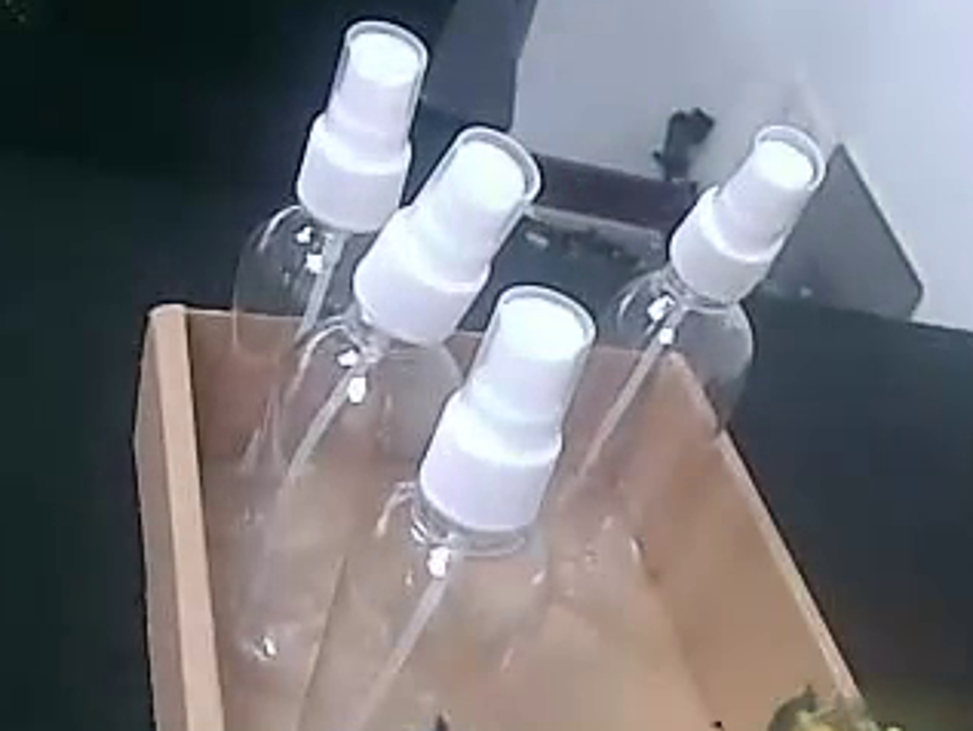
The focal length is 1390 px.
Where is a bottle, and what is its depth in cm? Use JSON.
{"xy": [443, 588], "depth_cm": 27.1}
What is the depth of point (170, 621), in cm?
31.3
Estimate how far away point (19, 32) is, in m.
0.621
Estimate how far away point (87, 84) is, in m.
0.648
